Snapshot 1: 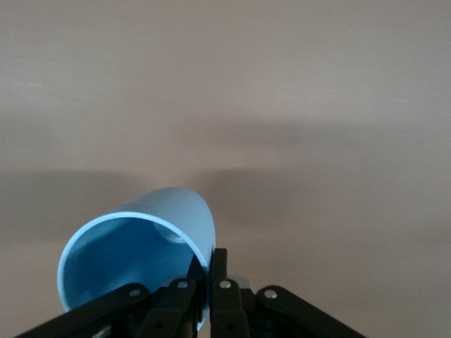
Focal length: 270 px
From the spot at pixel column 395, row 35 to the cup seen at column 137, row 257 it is 15.3 inches.
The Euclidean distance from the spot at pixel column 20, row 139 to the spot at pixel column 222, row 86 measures 8.7 inches.
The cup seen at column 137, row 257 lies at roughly 7.4 inches from the camera.
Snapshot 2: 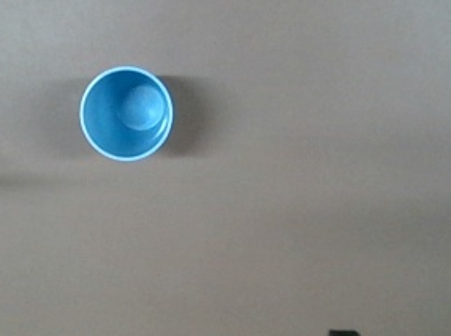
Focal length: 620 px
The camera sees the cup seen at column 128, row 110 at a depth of 23.8 inches.
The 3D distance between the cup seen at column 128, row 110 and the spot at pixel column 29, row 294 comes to 8.7 inches.
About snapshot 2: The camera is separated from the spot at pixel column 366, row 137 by 24.5 inches.
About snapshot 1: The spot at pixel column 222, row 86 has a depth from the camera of 12.2 inches.
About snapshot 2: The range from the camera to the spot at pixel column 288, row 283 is 25.4 inches.
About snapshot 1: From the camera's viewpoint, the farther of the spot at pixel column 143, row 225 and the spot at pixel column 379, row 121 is the spot at pixel column 379, row 121.
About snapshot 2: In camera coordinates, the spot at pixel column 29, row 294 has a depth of 25.2 inches.
